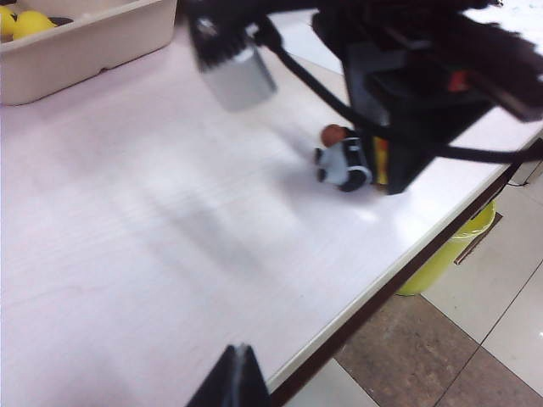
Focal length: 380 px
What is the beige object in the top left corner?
A shallow plastic tray

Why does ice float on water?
Ice floats because it is less dense than liquid water.

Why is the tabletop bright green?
The tabletop is not green; it is white.

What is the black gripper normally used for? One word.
Grasping

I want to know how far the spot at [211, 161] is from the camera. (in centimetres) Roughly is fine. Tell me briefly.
Roughly 24 centimeters.

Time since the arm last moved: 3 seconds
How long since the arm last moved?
The arm last moved 3 seconds ago.

